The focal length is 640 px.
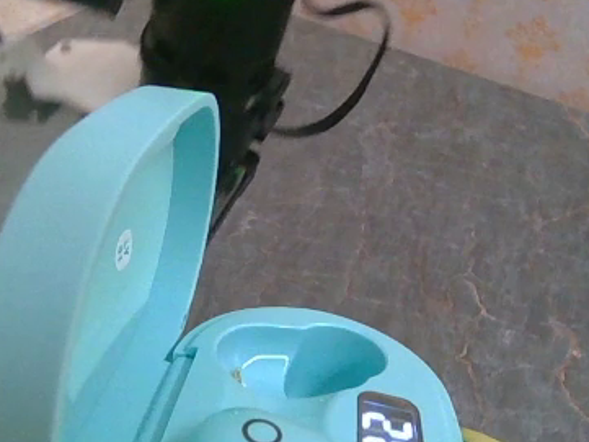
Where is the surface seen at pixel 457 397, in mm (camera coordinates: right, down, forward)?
(103, 111, 401)

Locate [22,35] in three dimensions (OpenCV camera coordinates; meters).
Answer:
(-0.302, -0.206, 0.712)

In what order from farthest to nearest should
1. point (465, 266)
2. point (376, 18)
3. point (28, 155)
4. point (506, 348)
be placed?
point (376, 18) > point (28, 155) > point (465, 266) > point (506, 348)

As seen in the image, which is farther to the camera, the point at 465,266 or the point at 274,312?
the point at 465,266

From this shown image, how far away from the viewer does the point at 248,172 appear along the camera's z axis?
12.53 inches

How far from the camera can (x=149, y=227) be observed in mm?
92

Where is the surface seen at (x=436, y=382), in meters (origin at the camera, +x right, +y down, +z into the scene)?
(0.020, 0.023, 0.091)

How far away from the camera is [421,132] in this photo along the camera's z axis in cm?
62.4

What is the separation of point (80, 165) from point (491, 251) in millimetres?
482

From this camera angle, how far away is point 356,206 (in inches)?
21.03

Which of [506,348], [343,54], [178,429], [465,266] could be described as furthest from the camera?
[343,54]

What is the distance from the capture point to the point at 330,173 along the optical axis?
0.565 meters

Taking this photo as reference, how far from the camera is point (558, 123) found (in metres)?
0.657

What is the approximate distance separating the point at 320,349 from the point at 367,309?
35.6 centimetres

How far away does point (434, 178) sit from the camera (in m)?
0.571

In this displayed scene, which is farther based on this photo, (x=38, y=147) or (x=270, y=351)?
(x=38, y=147)

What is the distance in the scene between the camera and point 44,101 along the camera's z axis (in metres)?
0.306

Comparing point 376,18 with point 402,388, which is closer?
point 402,388

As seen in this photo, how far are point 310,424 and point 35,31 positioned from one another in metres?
0.748

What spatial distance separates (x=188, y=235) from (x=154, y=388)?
0.025 m

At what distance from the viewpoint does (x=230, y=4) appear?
23.9 centimetres

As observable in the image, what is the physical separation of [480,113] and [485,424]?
1.199 feet

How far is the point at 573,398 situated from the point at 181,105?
405 millimetres
